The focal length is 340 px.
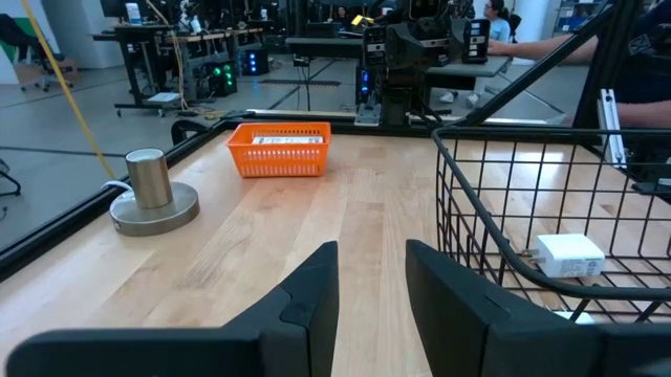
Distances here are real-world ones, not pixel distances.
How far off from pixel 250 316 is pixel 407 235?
333 millimetres

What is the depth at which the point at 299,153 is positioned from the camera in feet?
1.643

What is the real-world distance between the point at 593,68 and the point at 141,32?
412.9cm

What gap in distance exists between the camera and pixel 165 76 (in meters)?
3.816

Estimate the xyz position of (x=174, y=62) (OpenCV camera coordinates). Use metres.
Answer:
(-1.837, -1.455, 3.779)

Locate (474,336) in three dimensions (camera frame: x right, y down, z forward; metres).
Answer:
(0.025, 0.027, 0.063)

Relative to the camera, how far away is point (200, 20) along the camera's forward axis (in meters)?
3.776

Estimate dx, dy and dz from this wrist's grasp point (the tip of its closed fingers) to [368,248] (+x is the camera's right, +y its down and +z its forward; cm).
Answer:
(2.2, 4.1, 24.9)

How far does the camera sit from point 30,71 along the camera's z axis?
415.2 centimetres

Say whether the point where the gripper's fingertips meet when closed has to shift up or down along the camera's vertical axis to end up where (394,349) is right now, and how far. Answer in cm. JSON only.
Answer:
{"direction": "down", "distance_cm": 9.7}

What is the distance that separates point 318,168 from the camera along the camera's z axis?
20.17 inches

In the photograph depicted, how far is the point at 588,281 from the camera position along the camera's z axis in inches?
12.07

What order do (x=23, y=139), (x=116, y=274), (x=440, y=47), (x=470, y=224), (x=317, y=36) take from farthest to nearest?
(x=23, y=139) > (x=317, y=36) > (x=440, y=47) > (x=470, y=224) > (x=116, y=274)

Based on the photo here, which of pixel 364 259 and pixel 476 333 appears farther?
pixel 364 259

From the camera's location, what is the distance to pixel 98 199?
42.0cm

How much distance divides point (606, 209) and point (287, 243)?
40.3cm

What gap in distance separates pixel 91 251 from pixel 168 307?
137 mm

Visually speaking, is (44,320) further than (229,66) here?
No

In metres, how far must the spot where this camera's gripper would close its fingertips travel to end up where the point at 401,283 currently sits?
0.216

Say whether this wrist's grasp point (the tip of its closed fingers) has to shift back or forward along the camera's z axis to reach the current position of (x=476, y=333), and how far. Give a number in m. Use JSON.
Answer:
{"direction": "back", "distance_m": 0.048}

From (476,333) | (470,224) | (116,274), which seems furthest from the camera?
(470,224)

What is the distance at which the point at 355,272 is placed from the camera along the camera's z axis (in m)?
0.324

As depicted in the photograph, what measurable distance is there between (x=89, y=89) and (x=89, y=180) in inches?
109.54

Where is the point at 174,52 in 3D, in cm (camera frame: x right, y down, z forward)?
(-179.9, -152.9, 370.0)

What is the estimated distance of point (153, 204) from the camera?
393mm

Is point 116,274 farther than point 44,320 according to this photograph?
Yes

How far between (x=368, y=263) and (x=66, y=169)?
3.067 metres
